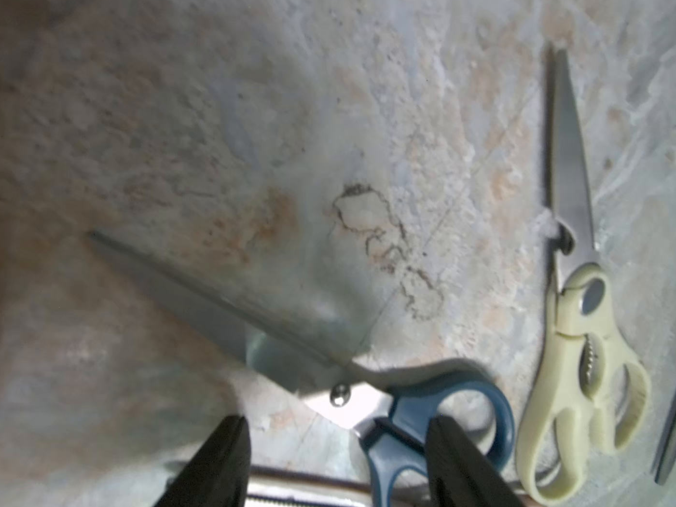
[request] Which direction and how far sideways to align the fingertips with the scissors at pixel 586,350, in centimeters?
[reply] 11.8cm right
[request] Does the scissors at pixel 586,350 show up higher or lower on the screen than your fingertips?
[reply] higher
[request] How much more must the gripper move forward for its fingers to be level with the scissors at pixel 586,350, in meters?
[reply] 0.054m
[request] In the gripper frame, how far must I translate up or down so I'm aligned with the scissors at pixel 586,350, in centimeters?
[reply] 2.1cm down
